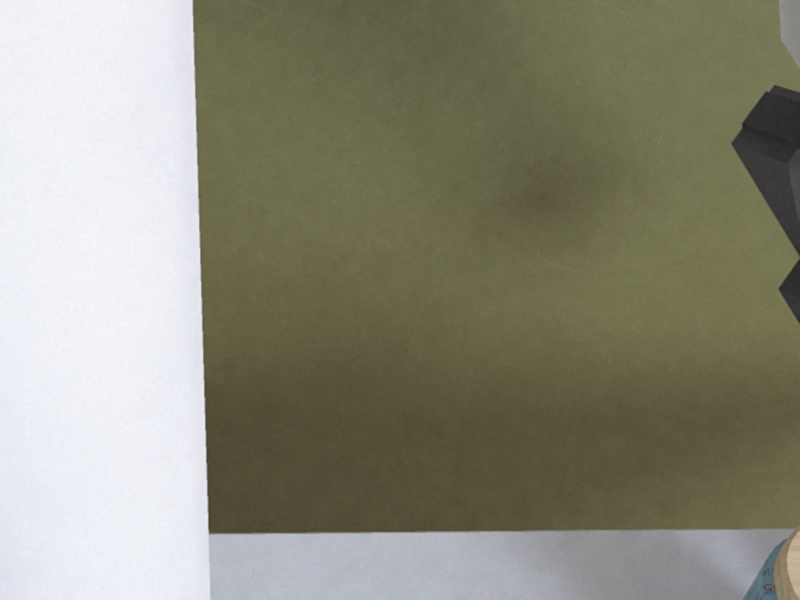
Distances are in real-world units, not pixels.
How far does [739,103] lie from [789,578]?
385 mm

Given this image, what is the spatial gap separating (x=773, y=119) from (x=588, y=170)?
290 millimetres

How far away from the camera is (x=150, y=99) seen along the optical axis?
146 mm

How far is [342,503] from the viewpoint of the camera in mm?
1028

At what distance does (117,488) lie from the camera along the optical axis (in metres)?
0.19

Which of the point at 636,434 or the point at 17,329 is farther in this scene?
the point at 636,434

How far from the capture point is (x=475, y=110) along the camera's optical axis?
2.155ft

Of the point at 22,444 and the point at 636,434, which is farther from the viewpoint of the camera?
the point at 636,434

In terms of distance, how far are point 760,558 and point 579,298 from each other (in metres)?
0.30

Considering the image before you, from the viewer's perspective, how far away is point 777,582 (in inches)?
15.90

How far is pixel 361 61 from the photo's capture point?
62.7cm

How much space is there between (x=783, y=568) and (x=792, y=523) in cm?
75.6

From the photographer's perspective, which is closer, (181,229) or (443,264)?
(181,229)

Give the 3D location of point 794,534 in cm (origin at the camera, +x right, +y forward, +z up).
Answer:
(18.5, 41.2, -11.0)

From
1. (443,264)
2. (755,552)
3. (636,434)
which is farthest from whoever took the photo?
(636,434)

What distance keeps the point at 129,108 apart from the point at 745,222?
2.243 feet

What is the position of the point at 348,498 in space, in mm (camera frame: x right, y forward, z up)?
(-60, 1020, -230)

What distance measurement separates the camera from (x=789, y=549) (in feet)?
1.33

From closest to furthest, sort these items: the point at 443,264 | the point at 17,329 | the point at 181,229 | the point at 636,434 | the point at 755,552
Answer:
the point at 17,329, the point at 181,229, the point at 755,552, the point at 443,264, the point at 636,434

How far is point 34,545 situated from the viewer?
0.19 meters

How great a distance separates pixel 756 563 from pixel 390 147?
386mm

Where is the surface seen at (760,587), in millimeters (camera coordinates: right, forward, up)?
(171, 417, -136)

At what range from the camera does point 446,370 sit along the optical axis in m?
0.86
